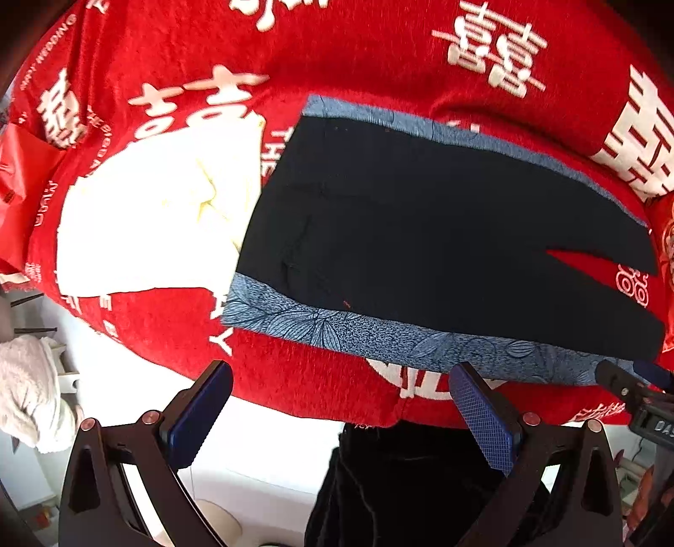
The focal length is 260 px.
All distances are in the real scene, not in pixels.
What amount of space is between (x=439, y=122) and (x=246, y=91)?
1.178 ft

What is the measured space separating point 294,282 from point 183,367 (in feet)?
0.755

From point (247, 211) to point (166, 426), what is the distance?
0.297m

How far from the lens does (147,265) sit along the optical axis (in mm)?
324

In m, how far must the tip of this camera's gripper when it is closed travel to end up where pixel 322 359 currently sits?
0.179

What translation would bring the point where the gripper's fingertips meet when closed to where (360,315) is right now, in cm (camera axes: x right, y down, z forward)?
(2.3, -0.4, 14.2)

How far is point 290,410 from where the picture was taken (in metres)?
0.324

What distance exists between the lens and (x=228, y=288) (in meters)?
0.303

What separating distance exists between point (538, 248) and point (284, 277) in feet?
1.094

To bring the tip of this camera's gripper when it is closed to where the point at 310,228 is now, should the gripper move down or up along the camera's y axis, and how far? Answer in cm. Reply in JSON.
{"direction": "up", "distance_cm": 10.2}

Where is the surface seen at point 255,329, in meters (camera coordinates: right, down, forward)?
(-0.092, 0.048, 0.274)

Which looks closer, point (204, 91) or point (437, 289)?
point (437, 289)

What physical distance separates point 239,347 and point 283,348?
0.206ft

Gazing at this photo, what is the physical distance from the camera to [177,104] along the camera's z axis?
0.392 metres

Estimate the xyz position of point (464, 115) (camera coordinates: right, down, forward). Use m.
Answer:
(0.213, -0.291, 0.336)

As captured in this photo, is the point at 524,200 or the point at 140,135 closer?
the point at 524,200

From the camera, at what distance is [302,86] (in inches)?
14.10

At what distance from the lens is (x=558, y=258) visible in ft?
0.909

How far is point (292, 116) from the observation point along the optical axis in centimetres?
35.0

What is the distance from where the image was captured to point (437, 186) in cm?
30.6

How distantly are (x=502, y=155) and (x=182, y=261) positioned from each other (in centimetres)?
50.8

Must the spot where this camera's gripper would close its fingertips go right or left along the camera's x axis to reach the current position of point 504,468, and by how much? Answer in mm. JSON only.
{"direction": "right", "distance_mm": 52}

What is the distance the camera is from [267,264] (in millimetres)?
286

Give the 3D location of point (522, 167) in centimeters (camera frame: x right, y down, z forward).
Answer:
(28.8, -18.7, 30.3)
